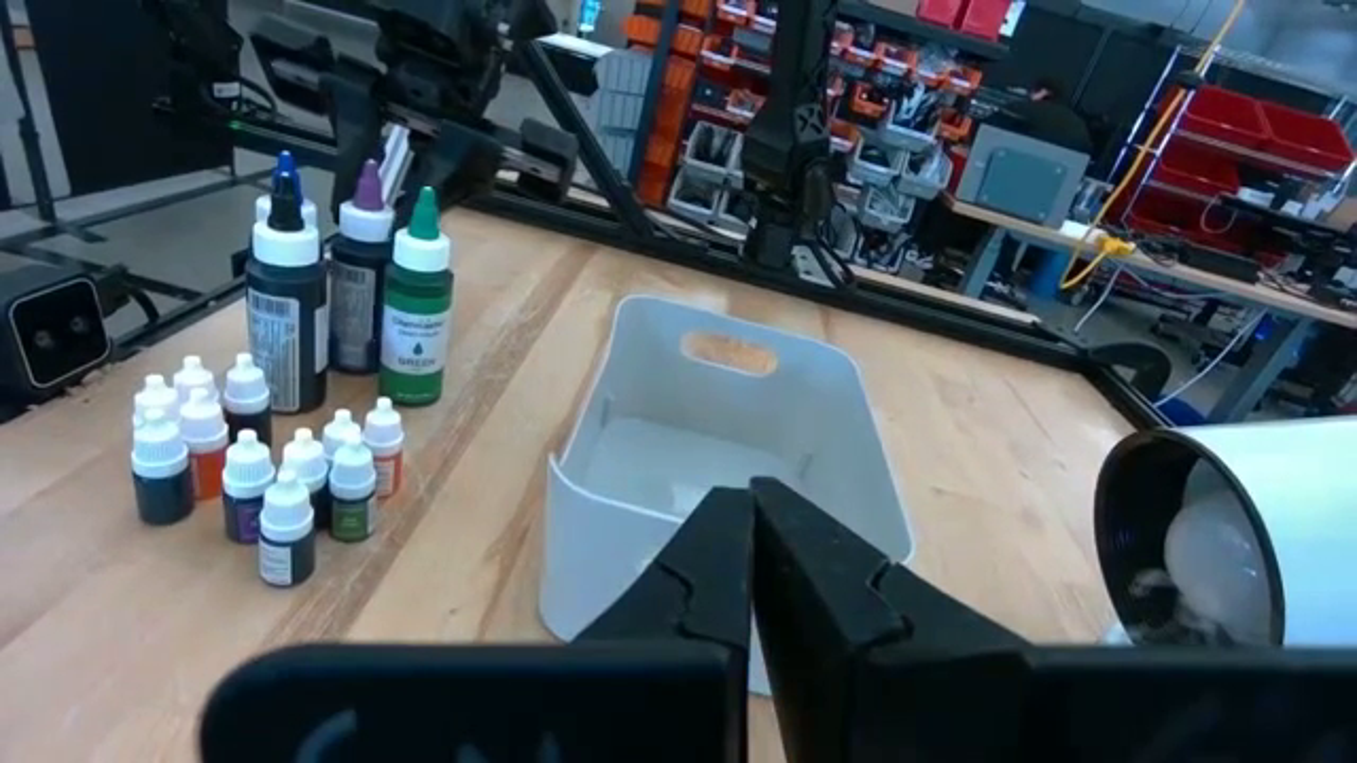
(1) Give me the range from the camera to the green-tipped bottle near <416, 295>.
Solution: 35.8 centimetres
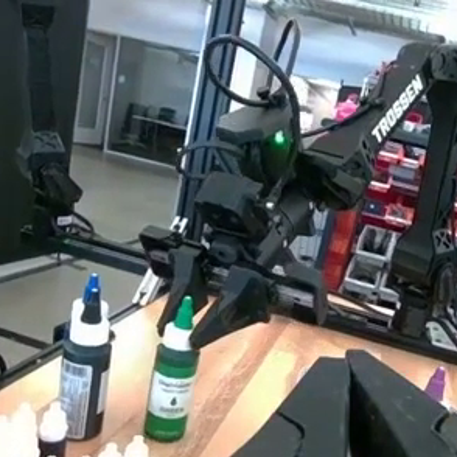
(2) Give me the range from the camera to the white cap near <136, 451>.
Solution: 33.5 centimetres
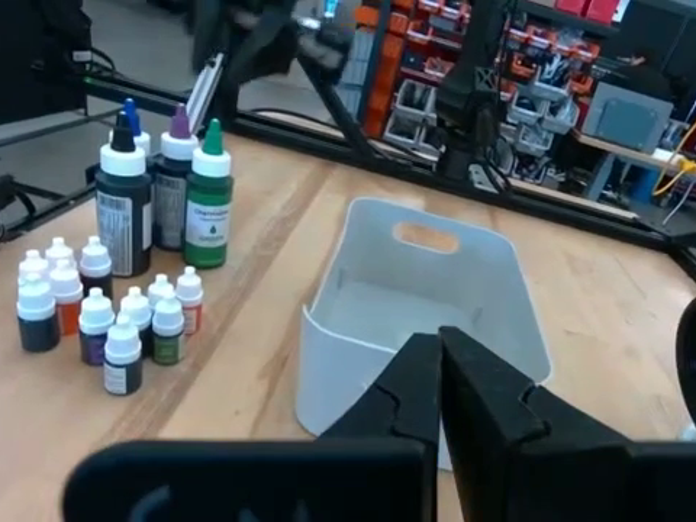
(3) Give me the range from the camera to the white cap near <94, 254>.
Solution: 30.4 centimetres
